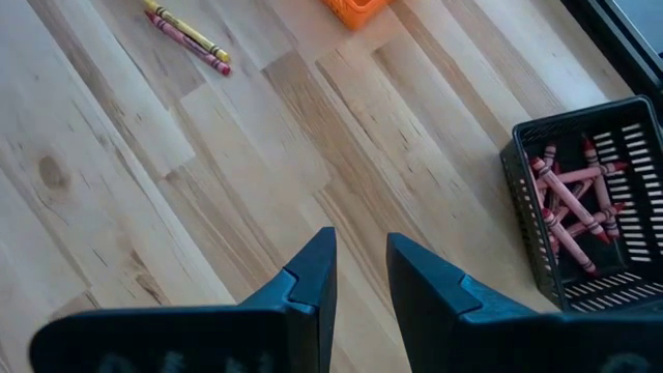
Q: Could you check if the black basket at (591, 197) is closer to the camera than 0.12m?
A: no
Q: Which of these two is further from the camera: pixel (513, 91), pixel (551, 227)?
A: pixel (513, 91)
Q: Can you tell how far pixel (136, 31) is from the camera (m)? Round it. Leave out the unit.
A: 0.30
